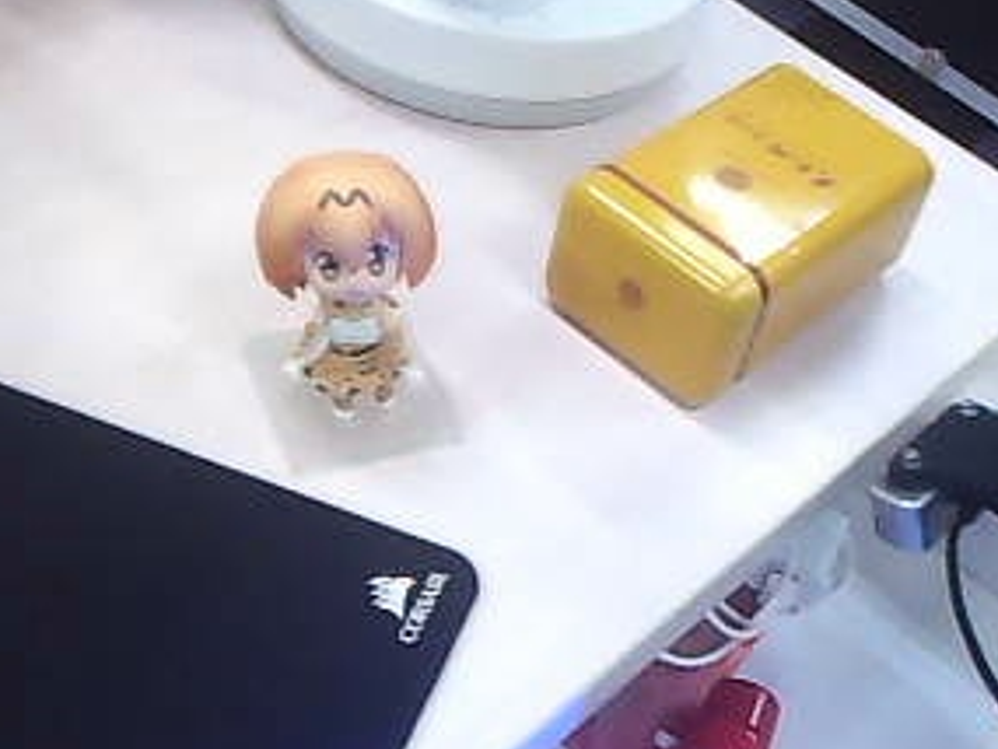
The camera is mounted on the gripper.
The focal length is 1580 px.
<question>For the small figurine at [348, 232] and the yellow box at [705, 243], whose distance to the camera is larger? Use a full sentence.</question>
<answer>Checking the small figurine at [348, 232] against the yellow box at [705, 243], the farther from the camera turns out to be the yellow box.</answer>
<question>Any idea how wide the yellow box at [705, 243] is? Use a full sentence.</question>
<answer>Measured across, the yellow box at [705, 243] comes to 8.9 cm.</answer>
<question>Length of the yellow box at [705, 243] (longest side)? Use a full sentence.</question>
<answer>The longest side of the yellow box at [705, 243] is approximately 14.2 cm.</answer>
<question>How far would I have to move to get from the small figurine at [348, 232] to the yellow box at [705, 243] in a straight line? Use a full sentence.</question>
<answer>From the small figurine at [348, 232] to the yellow box at [705, 243] it is 13.5 cm.</answer>
